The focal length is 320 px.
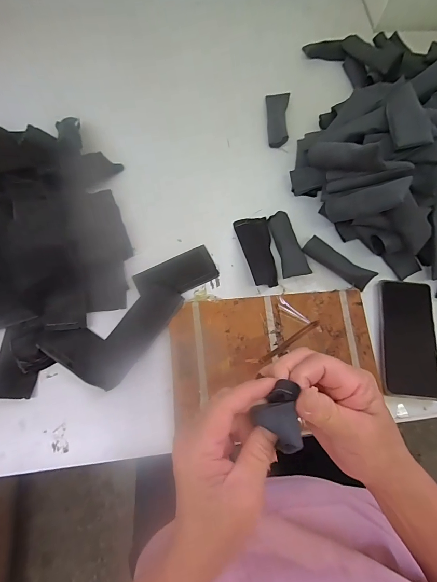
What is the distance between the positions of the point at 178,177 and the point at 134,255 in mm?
152

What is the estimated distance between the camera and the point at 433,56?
19.93 inches

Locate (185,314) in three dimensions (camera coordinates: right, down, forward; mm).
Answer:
(-45, 33, 435)

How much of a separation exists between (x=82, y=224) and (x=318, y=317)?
350 mm

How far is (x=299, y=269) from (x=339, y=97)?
34.8cm

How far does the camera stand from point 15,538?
983 mm

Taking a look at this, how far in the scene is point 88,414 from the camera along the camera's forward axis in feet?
1.32

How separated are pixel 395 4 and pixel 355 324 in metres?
0.61

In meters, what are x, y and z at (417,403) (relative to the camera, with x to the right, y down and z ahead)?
(0.268, 0.152, 0.425)

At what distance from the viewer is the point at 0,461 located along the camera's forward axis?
1.258 ft

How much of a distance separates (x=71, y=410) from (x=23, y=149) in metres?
0.37

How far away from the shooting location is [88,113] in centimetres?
55.8

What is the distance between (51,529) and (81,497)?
128mm

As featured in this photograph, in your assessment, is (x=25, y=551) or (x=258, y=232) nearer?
(x=258, y=232)

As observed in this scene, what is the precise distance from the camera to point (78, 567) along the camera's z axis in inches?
39.94

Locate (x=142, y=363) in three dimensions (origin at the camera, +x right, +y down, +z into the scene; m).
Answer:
(-0.101, 0.097, 0.420)

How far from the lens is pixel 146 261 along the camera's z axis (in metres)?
0.46

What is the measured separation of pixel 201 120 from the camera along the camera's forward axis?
1.827ft

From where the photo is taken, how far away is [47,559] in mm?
1009

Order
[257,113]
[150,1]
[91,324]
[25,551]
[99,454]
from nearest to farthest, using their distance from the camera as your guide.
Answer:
[99,454]
[91,324]
[257,113]
[150,1]
[25,551]

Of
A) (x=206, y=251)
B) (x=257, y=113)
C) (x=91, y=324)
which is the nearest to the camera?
(x=91, y=324)

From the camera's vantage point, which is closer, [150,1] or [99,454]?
[99,454]

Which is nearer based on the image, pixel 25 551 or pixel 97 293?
pixel 97 293
